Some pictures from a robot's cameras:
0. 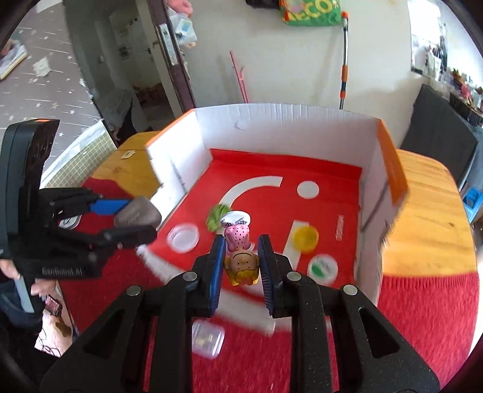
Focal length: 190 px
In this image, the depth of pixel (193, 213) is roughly 26.8cm.
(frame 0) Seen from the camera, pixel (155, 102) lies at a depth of 374.8cm.
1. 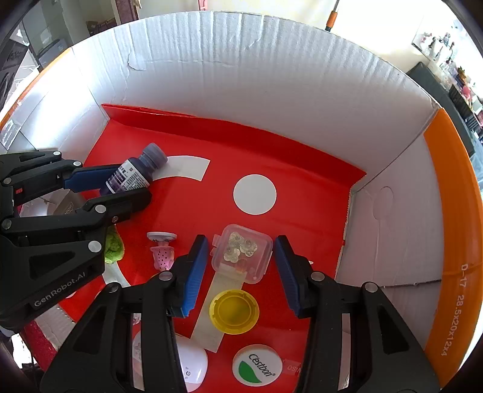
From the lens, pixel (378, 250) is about 8.7cm away.
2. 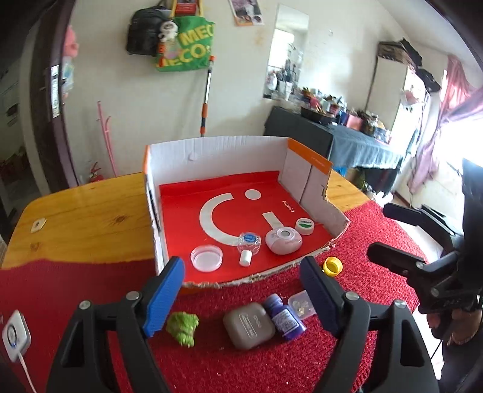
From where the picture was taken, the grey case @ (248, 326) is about 16.6cm away.
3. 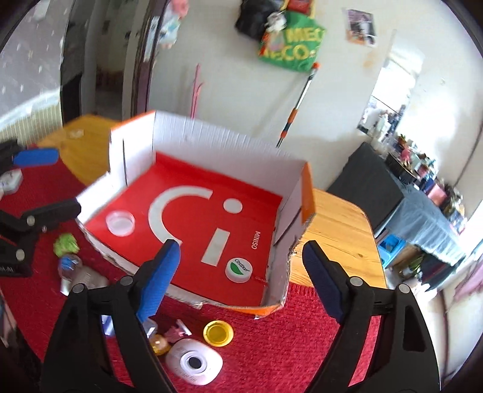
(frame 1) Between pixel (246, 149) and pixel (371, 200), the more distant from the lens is pixel (246, 149).
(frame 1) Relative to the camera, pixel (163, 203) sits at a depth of 13.6cm.
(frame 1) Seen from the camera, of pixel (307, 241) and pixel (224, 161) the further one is pixel (224, 161).
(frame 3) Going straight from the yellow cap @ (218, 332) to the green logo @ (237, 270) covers 8.0cm.
